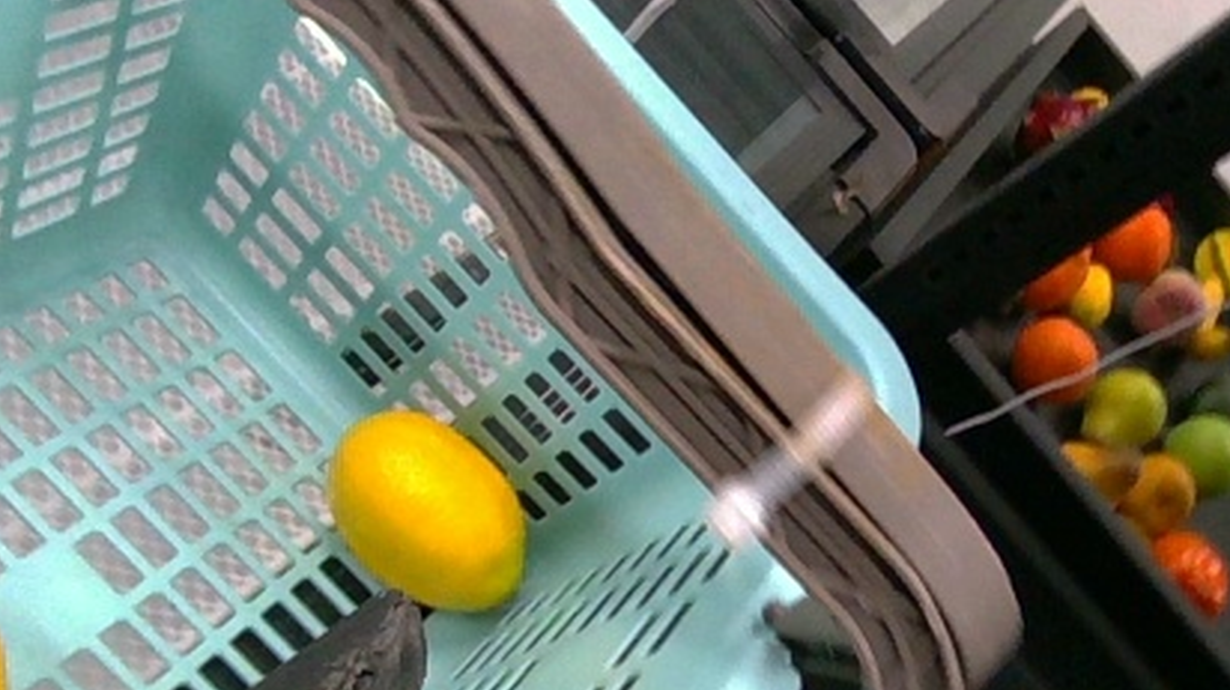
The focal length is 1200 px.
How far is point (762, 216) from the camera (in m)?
0.39
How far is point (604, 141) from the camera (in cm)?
16.4
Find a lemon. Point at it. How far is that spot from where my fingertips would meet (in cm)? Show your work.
Where the fingertips would meet: at (890, 638), depth ≈ 10.2 cm
Lemon: at (428, 509), depth ≈ 41.2 cm
Ahead = object depth - fingertip depth = 41.2 - 10.2 = 31.0 cm
Right of the fingertips ≈ -13.3 cm
Down from the fingertips ≈ 2.1 cm
Total distance = sqrt(ahead^2 + right^2 + down^2) = sqrt(31.0^2 + (-13.3)^2 + 2.1^2) = 33.8 cm
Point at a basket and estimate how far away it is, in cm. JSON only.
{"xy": [102, 168], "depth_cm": 40.9}
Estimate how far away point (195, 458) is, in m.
0.42
